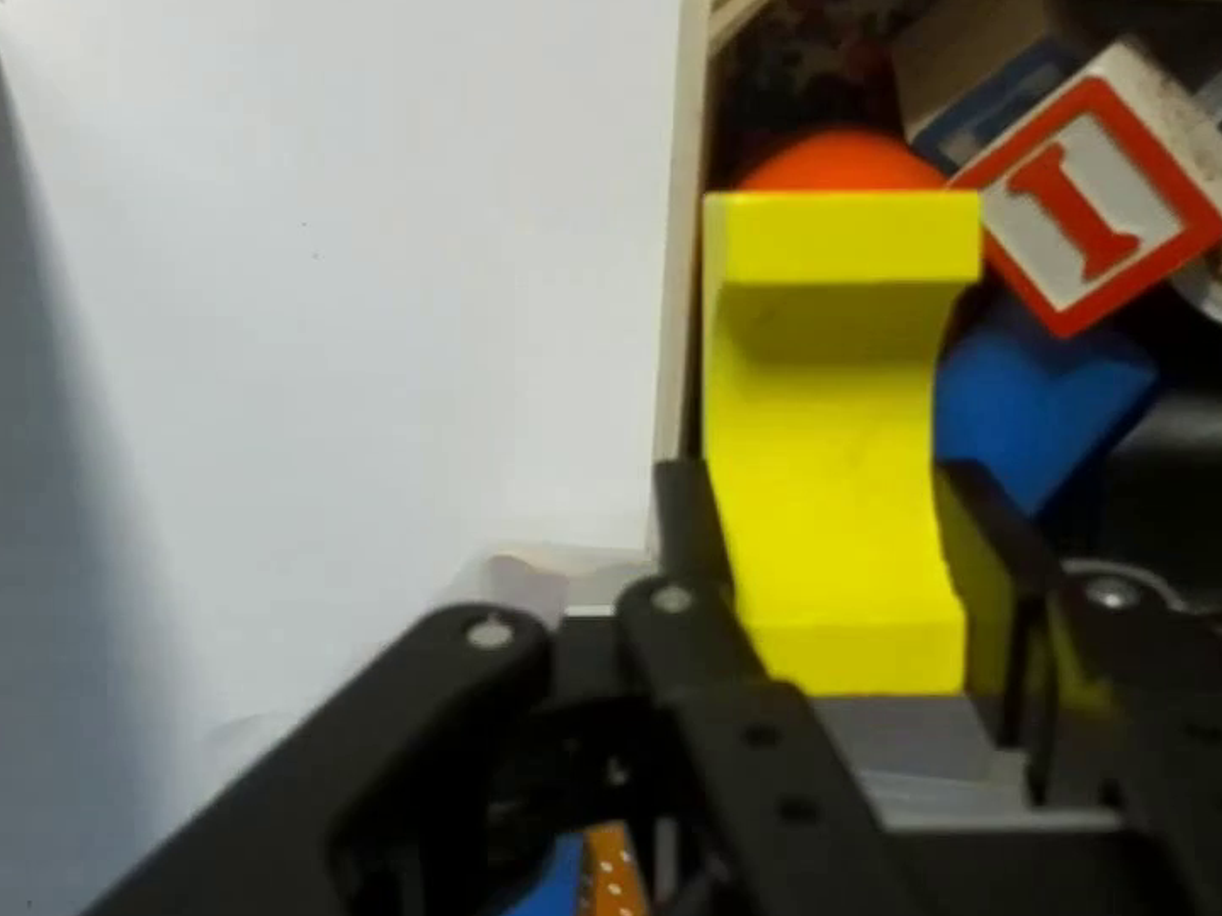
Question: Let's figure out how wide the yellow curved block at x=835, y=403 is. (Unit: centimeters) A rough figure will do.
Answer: 3 cm

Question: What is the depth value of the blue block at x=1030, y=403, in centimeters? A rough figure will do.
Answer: 21 cm

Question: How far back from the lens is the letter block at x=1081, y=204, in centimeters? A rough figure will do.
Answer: 18 cm

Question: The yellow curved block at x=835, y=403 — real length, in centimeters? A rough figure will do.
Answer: 6 cm

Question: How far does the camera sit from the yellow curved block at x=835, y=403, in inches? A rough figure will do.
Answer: 7 in

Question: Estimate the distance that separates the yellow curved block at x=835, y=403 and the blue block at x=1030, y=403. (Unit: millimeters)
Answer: 54 mm

